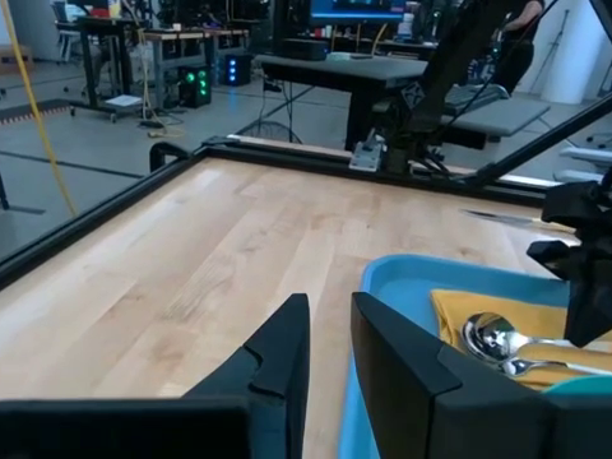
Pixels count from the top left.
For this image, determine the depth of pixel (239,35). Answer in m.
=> 5.73
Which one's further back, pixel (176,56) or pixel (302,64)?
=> pixel (176,56)
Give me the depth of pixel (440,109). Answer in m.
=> 0.70
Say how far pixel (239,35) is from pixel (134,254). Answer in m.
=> 5.97
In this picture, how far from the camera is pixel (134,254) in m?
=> 0.49
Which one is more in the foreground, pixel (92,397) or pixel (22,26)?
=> pixel (92,397)
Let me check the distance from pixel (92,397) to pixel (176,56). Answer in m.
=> 5.40
